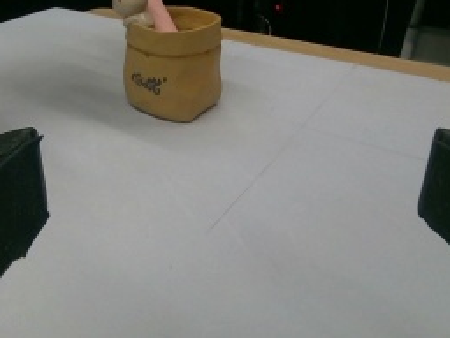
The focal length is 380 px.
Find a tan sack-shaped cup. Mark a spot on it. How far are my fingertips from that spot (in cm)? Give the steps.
Where the fingertips would meet: pixel (230, 152), depth ≈ 11.2 cm
Tan sack-shaped cup: pixel (173, 58), depth ≈ 28.7 cm
Forward = object depth - fingertip depth = 28.7 - 11.2 = 17.5 cm
Right of the fingertips ≈ -2.9 cm
Down from the fingertips ≈ -6.0 cm
Distance = sqrt(forward^2 + right^2 + down^2) = sqrt(17.5^2 + (-2.9)^2 + (-6.0)^2) = 18.7 cm
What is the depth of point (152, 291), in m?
0.182
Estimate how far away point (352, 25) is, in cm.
164.5
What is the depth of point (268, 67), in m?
0.411
